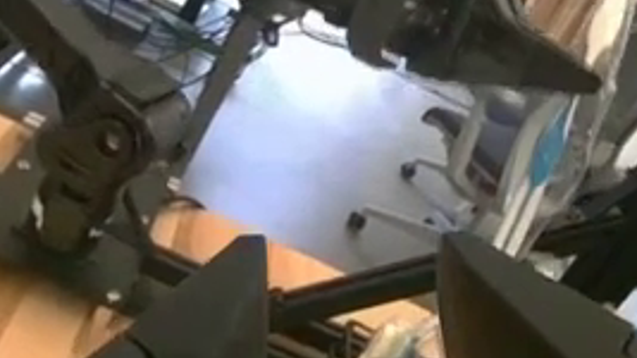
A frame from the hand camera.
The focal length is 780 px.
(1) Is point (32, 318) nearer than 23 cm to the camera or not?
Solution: no
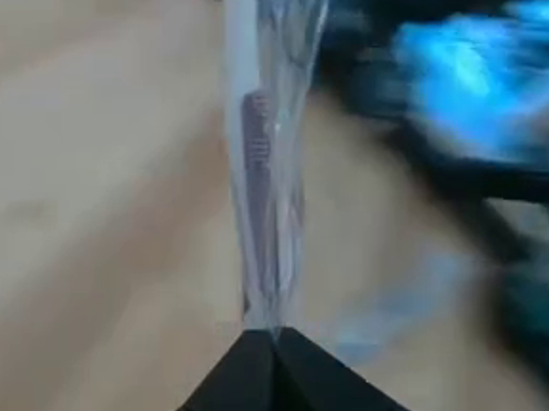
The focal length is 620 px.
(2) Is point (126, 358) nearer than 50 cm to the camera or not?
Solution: yes
